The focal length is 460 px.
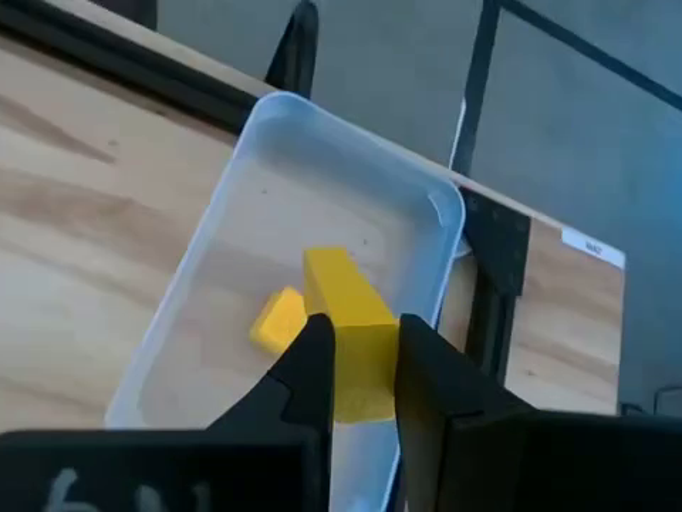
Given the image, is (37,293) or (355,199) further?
(355,199)

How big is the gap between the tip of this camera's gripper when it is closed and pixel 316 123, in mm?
162

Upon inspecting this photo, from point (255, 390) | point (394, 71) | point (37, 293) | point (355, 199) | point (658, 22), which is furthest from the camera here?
point (658, 22)

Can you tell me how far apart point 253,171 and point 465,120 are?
1387 mm

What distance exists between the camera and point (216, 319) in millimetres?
257

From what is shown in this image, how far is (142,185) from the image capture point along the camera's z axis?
25.8cm

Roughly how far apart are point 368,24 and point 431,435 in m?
1.60

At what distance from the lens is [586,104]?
178.1cm

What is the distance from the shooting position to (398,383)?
0.08 meters

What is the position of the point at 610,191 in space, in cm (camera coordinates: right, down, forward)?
(96.0, -23.1, 171.8)

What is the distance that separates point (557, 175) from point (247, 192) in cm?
158.8

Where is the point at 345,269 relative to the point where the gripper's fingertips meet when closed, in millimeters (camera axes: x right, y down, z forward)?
(-1, -16, 29)

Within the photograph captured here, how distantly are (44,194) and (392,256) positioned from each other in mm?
210

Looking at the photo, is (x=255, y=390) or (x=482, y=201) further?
(x=482, y=201)

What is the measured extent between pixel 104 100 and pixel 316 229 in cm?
14.8

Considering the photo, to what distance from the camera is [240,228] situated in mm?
275

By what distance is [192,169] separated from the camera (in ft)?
0.89

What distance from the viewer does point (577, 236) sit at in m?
0.39

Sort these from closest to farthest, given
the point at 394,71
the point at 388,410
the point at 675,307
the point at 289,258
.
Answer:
1. the point at 388,410
2. the point at 289,258
3. the point at 394,71
4. the point at 675,307

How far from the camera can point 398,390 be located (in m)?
0.08

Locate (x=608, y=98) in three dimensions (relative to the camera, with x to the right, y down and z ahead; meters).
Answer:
(1.023, -0.602, 1.842)

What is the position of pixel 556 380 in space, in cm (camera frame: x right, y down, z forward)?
(15.6, 9.1, 34.4)

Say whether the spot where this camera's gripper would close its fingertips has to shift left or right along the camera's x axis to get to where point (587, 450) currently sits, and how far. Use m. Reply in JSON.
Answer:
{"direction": "right", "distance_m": 0.017}

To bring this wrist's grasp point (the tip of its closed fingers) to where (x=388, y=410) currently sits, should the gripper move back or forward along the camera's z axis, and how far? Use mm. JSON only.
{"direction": "back", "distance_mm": 17}

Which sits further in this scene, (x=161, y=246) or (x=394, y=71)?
(x=394, y=71)

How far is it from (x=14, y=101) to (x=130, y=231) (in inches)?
3.75

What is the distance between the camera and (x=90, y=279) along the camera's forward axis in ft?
0.77
